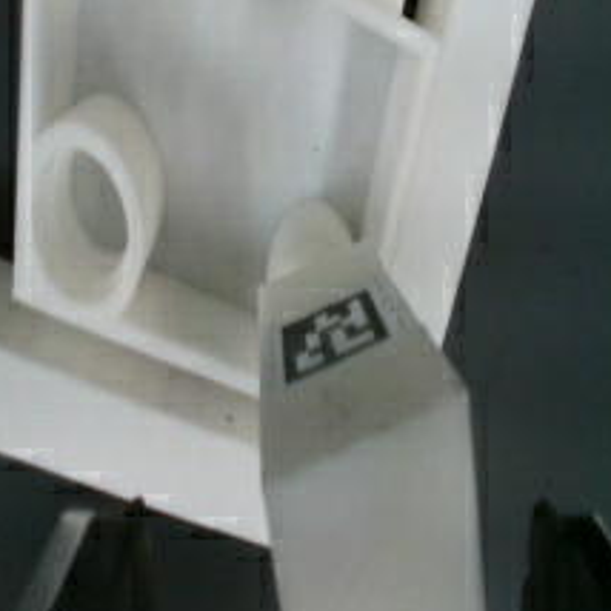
- how far is it point <284, 375> to point <463, 44>
I need it in centimetres.
= 7.2
- Is the distance from the camera to point <192, 512> smaller than the distance from the camera to point <261, 569>? Return a boolean.
= True
- Let me know the depth of point <284, 375>. I need it in centimetres.
= 8.8
- Point <443, 503> — depth? I need it in centimetres.
= 7.0
- Camera-to-point <238, 332> range? I need it in centimetres.
= 15.2
- Which lies at a shorter distance from the camera: point <15, 135> or point <463, 44>?
= point <463, 44>
- How distant is point <238, 332> from point <443, 503>? I need it in centimetres.
= 9.5
